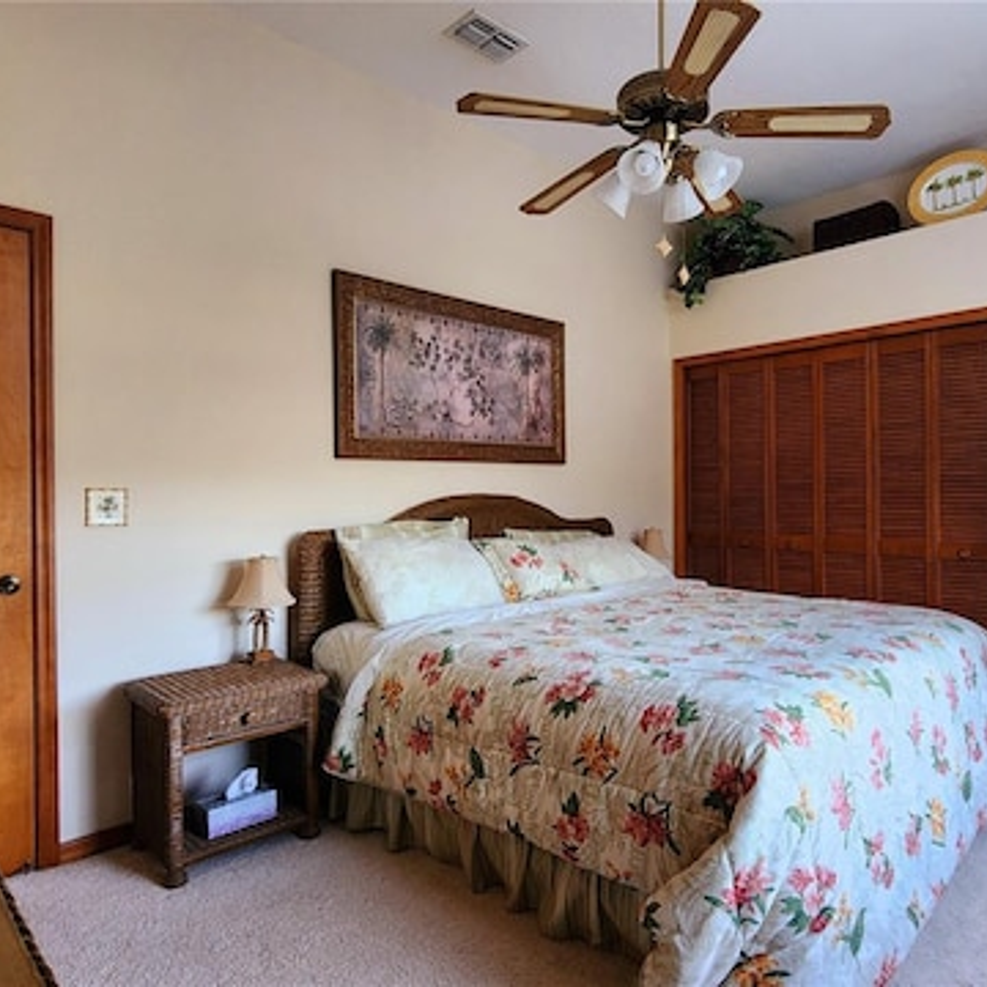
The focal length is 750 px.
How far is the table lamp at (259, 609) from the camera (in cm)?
268.0
